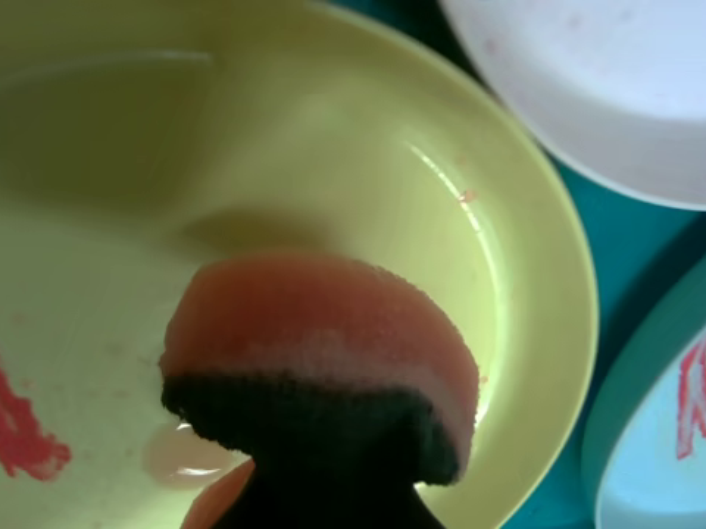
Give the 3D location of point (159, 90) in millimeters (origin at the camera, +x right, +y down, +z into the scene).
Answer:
(-35, -32, 84)

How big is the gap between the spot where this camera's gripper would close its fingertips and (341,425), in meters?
0.028

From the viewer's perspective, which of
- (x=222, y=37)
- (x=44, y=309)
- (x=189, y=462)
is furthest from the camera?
(x=189, y=462)

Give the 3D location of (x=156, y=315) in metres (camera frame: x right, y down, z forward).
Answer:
(-0.045, 0.012, 0.106)

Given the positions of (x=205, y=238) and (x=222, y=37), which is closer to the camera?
(x=222, y=37)

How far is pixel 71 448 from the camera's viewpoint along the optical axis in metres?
0.119

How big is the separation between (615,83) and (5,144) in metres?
0.119

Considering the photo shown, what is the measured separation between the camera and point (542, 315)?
12.4 cm

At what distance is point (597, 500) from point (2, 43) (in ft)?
0.664

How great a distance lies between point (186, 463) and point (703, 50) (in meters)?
0.156

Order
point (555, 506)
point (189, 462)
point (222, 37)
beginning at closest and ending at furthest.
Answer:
point (222, 37) < point (189, 462) < point (555, 506)

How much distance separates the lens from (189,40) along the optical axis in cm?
7.9

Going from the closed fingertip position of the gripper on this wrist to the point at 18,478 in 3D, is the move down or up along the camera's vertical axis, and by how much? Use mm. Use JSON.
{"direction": "down", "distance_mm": 22}

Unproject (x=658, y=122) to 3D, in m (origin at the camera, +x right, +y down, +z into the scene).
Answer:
(0.066, -0.031, 0.107)

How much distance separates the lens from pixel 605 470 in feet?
0.506

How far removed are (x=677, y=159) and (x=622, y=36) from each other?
3.0 cm

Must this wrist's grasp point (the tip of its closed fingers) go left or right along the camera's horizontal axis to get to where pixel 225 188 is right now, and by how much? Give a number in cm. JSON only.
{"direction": "left", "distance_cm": 2.0}

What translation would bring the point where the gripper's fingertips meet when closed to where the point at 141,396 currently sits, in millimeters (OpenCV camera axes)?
(-46, -1, 21)

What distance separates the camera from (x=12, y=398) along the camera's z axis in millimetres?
108

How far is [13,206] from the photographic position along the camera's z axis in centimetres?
8.7

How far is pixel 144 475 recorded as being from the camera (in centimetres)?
12.7

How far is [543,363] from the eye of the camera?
13.0 cm

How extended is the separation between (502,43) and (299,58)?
3.7 centimetres

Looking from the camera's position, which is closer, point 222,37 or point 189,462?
point 222,37

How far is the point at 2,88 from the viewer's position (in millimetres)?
77

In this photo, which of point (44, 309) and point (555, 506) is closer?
point (44, 309)

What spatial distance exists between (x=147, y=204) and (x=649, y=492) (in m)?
0.212
